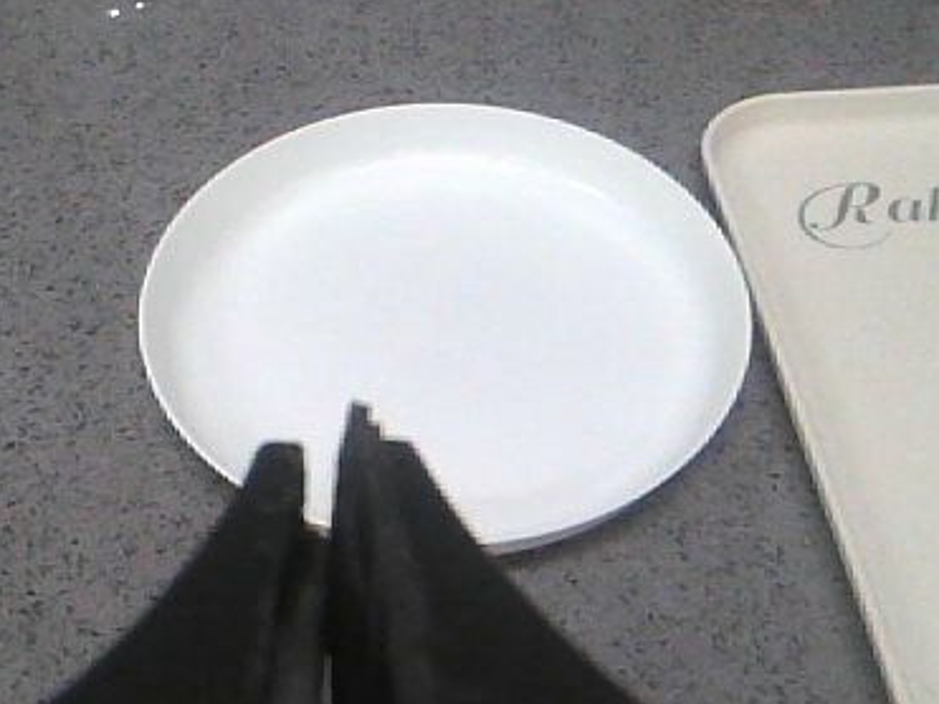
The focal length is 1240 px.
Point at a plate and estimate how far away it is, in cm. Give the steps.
Location: (482, 274)
Edge pixels: (145, 282), (745, 360)
Apparent span = √((745 − 145)² + (360 − 282)²) = 605 px
Physical span ≈ 18.2 cm
Distance from the camera = focal length × physical span ÷ apparent span = 1240 × 18.2 ÷ 605 = 37.3 cm
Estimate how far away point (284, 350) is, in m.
0.392
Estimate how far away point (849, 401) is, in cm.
36.0
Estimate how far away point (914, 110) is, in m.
0.447
